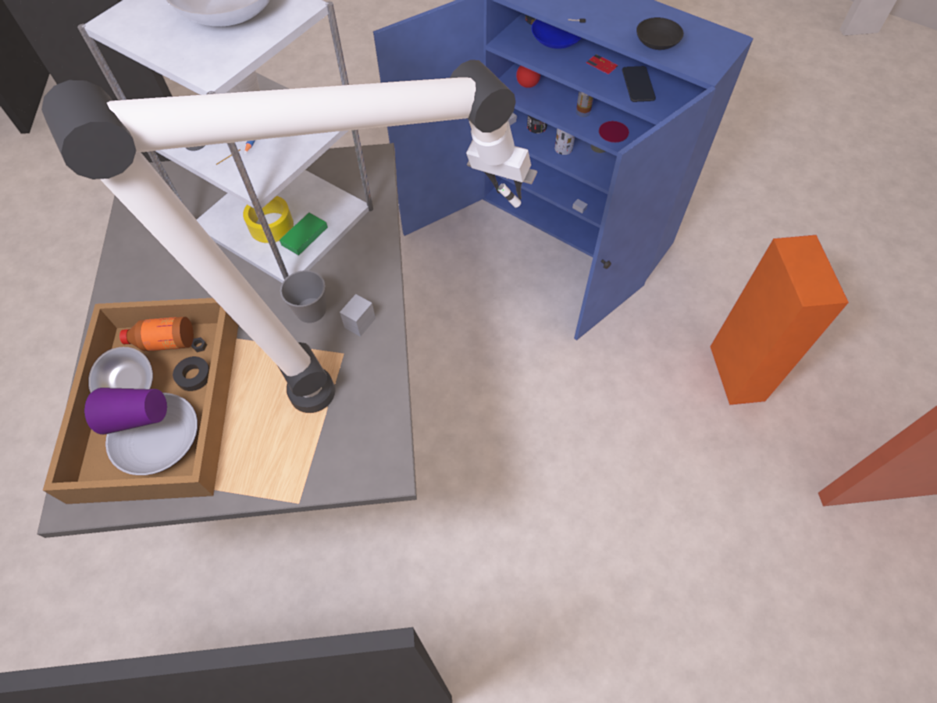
At what distance from the camera does the block at (358, 315) appear, in meters? Roughly is fine. Answer in a sentence. The block at (358, 315) is at a depth of 1.3 m.
How far off is the battery at (509, 195) from the block at (358, 315), in meters? Roughly is fine. Answer in a sentence. The battery at (509, 195) lies at a distance from the block at (358, 315) of about 0.4 m.
Which is more close to camera, the battery at (509, 195) or the point at (655, 133)? Answer in a sentence. Checking the battery at (509, 195) against the point at (655, 133), the one with less depth is the battery at (509, 195).
Tell me the distance between the point at (221, 127) and the cup at (304, 294). Measure in meters. Roughly is fine. Answer in a sentence. The cup at (304, 294) lies at a distance from the point at (221, 127) of about 0.7 m.
Range to the cup at (304, 294), in meters? Roughly is fine. Answer in a sentence. Measured from the camera, the cup at (304, 294) is 1.4 m away.
Camera distance of the point at (330, 190), in meters? Roughly is fine. Answer in a sentence. The image puts the point at (330, 190) at a depth of 1.5 m.
Depth-wise, which is further back, the point at (221, 127) or the point at (657, 252)? Answer in a sentence. Of the point at (221, 127) and the point at (657, 252), the more remote from the camera is the point at (657, 252).
Let me know the depth of the point at (583, 624). Measure in meters. Roughly is fine. Answer in a sentence. The distance from the camera to the point at (583, 624) is 1.9 m.
